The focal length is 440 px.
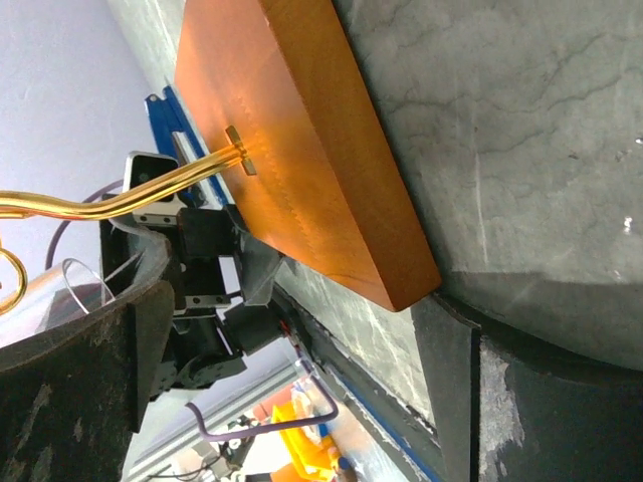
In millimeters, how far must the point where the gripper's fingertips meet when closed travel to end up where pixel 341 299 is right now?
119

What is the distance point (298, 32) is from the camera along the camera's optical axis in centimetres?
10.6

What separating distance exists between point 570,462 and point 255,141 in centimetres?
13.9

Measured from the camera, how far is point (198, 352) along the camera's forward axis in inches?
18.60

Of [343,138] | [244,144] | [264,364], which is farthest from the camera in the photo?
[264,364]

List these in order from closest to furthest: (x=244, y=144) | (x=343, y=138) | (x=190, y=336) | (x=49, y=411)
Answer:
1. (x=49, y=411)
2. (x=343, y=138)
3. (x=244, y=144)
4. (x=190, y=336)

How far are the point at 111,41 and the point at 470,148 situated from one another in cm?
75.0

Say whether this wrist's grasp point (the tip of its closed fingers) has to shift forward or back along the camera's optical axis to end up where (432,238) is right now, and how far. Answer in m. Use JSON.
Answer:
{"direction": "back", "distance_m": 0.019}

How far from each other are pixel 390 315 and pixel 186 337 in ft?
1.12

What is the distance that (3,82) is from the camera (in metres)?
0.63

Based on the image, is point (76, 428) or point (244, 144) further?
point (244, 144)

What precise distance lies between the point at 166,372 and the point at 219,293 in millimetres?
141

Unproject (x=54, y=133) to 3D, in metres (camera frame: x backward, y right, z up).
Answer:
(-0.668, -0.420, 0.170)

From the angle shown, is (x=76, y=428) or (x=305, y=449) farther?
(x=305, y=449)

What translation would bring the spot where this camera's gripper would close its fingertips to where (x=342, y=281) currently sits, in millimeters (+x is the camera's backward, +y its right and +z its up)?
(-9, 17, 3)

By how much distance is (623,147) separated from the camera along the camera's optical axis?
6.5 cm

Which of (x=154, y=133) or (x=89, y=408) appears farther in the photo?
(x=154, y=133)

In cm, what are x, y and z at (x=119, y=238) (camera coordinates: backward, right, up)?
(-32.4, -15.3, 0.2)

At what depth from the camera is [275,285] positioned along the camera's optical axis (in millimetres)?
500

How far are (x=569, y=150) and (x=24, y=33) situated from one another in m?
0.80

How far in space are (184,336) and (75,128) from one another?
0.42 metres

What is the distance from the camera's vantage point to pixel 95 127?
68.8 centimetres

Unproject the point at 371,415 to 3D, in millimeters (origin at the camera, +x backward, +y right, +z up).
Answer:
(-349, 39, -139)

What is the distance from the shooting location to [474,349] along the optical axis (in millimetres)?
94

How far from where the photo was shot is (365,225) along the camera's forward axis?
11.8 centimetres

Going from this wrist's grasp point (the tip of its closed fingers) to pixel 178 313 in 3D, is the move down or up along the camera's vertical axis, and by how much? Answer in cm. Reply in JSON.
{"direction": "down", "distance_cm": 3.8}

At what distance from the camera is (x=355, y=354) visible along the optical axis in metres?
0.31
